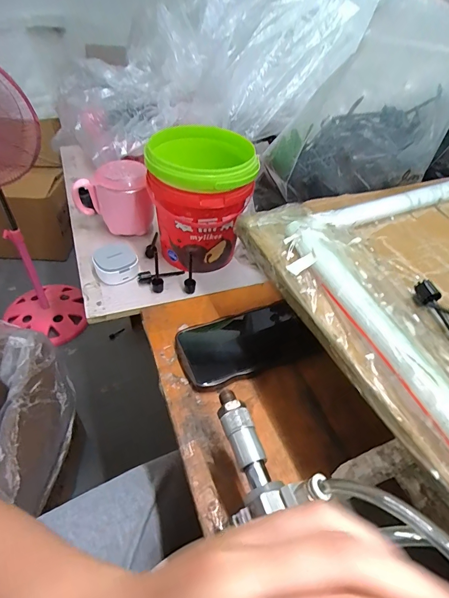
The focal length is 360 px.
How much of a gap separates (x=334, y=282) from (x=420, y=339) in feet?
0.237

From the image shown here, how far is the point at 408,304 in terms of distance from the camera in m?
0.284

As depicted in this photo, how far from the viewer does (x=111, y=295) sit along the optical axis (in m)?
0.462

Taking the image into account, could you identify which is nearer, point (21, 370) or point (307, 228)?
point (307, 228)

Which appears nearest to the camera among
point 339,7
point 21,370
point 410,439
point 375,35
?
point 410,439

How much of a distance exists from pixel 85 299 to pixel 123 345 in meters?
0.846

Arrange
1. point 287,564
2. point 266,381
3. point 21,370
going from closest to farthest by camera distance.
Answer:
point 287,564 < point 266,381 < point 21,370

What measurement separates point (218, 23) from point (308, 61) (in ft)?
0.676

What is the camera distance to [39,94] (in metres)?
1.218

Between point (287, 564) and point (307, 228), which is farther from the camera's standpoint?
point (307, 228)

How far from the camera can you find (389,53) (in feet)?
1.509

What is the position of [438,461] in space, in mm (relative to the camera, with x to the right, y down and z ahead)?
(119, 90, 199)

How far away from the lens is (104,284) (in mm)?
469

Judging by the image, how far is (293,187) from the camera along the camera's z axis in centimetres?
42.7

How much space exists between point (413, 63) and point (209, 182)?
1.117 feet

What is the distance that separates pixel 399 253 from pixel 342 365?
14.5 cm

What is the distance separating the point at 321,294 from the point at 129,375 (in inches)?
40.84

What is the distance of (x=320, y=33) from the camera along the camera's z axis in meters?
0.486

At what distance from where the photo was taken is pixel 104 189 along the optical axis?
0.478 m

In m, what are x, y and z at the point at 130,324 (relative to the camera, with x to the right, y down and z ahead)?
(-0.326, 0.087, 1.245)

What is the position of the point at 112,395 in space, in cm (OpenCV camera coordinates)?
(-36.8, 32.0, 118.2)

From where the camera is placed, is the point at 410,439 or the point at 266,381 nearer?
the point at 410,439

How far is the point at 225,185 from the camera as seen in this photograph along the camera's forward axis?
1.305ft
